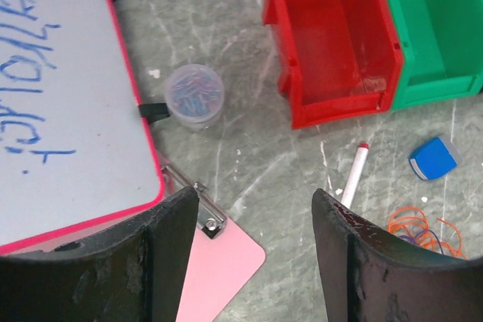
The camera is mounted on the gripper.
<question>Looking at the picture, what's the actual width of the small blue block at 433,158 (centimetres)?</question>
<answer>5.7cm</answer>
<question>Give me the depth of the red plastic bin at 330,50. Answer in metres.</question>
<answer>0.384m</answer>
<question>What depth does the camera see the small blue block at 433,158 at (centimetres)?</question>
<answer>36.2cm</answer>
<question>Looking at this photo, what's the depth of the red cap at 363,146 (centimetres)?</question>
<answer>36.6cm</answer>
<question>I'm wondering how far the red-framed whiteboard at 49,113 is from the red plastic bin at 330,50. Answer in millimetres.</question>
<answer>311mm</answer>
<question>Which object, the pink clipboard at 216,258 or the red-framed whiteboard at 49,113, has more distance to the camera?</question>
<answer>The pink clipboard</answer>
